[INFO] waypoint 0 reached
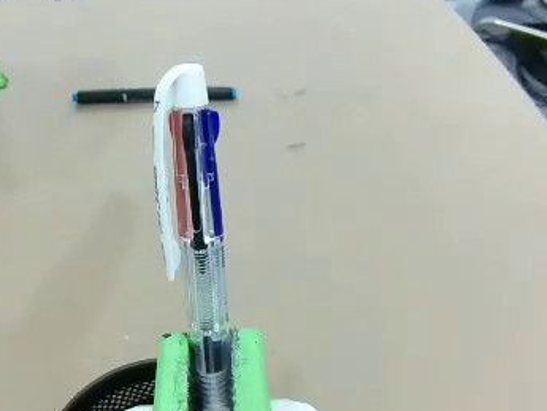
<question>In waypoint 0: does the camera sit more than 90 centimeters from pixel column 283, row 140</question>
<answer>No</answer>
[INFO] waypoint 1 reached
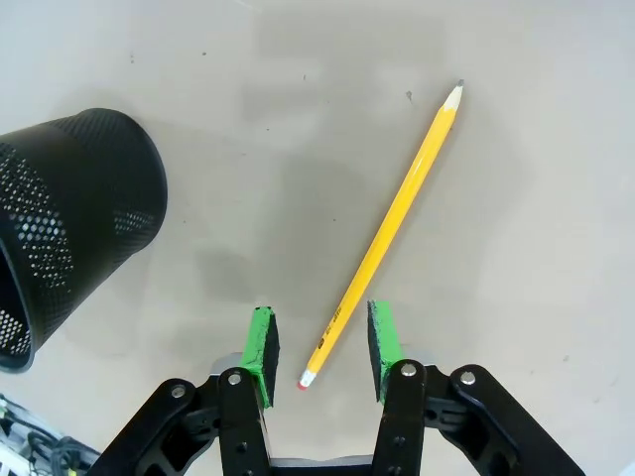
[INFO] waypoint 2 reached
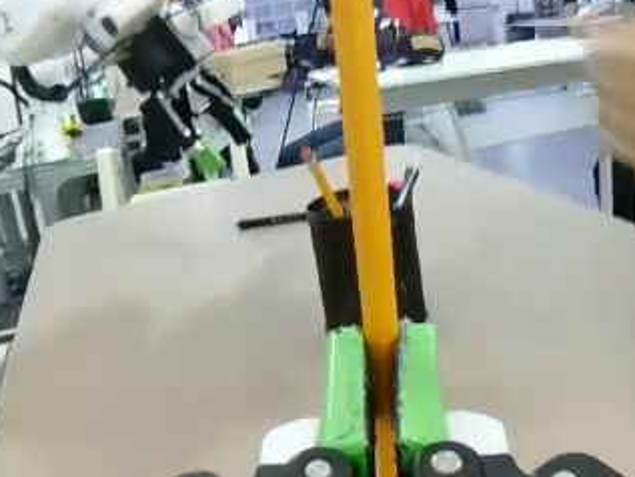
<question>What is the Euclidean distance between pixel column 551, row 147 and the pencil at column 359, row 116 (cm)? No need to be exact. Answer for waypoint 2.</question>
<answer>The distance of pixel column 551, row 147 from the pencil at column 359, row 116 is about 454 centimeters.</answer>
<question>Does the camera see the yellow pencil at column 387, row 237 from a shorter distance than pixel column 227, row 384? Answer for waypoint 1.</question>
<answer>No</answer>
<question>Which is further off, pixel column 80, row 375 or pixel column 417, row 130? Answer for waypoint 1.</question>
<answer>Given pixel column 80, row 375 and pixel column 417, row 130, the farther one from the lens is pixel column 80, row 375.</answer>
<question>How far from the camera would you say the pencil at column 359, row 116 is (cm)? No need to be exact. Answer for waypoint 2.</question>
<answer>As far as I can tell, the pencil at column 359, row 116 is 12 centimeters from the camera.</answer>
